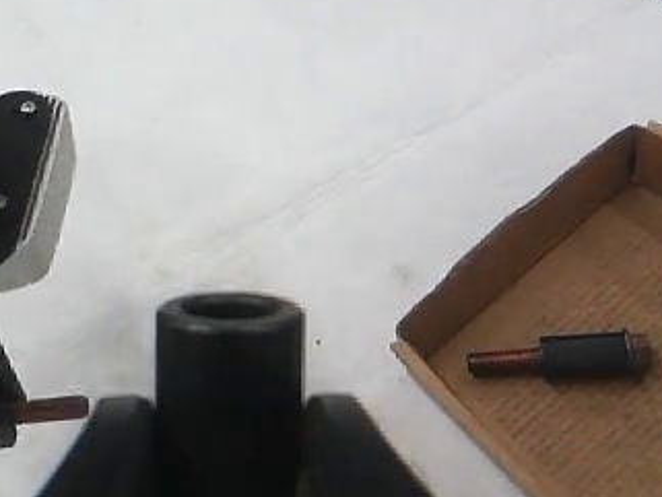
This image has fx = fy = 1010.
Query: I need to know which of point column 347, row 223 and point column 561, row 485 is farther from the camera.
Result: point column 347, row 223
Query: Report the point-to-point distance between point column 298, row 413 and point column 258, row 219. Measure in cm. Digits only.
Result: 41.0
Query: Is point column 411, row 223 in excess of 21 cm from the lens?
Result: yes
Query: Farther one, point column 298, row 413 or point column 258, row 219?
Result: point column 258, row 219
Query: What's the range from the camera to point column 302, row 89, in cm? Digits only.
Result: 55.7
Query: Between point column 411, row 223 and point column 302, row 89, how far is it, in cm? Digits only.
Result: 10.6
